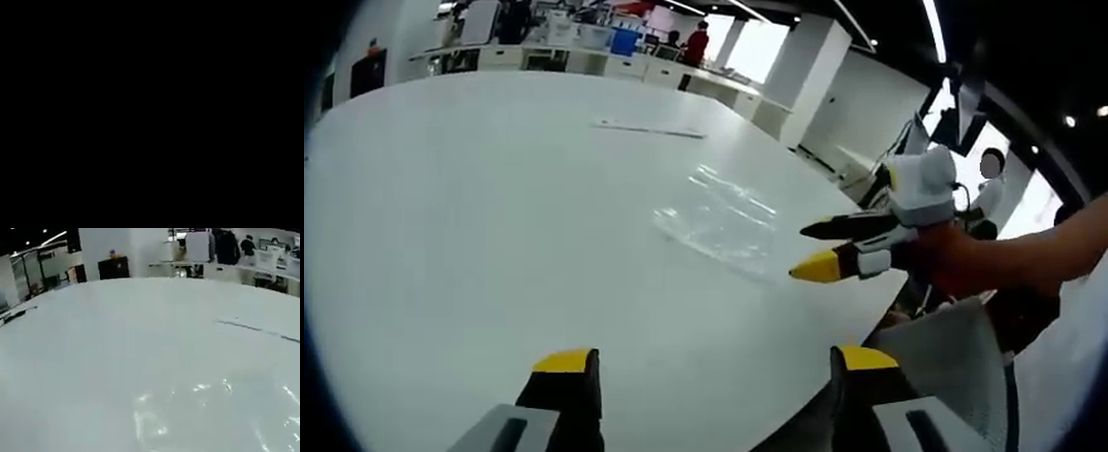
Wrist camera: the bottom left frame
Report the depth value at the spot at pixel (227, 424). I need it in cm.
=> I'd say 20.0 cm.
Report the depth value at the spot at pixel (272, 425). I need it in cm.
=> Approximately 18.9 cm.
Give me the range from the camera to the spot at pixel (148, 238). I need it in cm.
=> It's 256.5 cm away.
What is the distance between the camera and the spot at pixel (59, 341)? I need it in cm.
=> It's roughly 48.1 cm from the lens.
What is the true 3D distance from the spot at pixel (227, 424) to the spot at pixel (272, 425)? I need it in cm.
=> About 5.6 cm, straight-line.
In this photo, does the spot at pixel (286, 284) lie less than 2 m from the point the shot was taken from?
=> no
